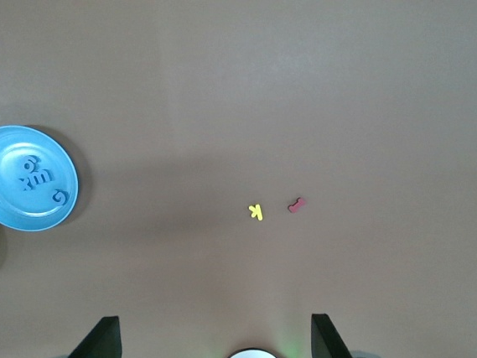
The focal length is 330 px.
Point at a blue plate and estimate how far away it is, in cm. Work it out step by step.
Location: (22, 175)
Edge pixels: (22, 127), (22, 230)
Span in the image = 230 - 127 = 103 px
Physical span ~ 19.5 cm
Distance from the camera = focal length * physical span / span in the image = 330 * 19.5 / 103 = 62.5 cm
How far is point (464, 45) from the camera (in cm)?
57.4
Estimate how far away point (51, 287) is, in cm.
68.5
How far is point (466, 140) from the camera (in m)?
0.623
